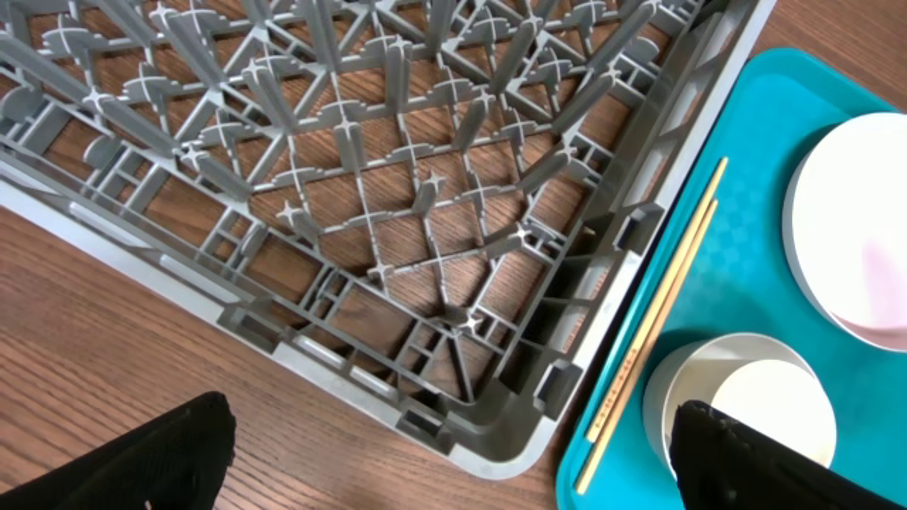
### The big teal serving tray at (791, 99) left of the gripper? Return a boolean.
False

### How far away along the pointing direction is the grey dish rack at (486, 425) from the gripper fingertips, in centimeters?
12.4

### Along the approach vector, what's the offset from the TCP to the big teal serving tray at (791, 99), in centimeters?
32.1

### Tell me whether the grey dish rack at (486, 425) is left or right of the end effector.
right

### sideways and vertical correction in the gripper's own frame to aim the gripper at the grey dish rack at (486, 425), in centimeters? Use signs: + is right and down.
[1.9, 13.2]

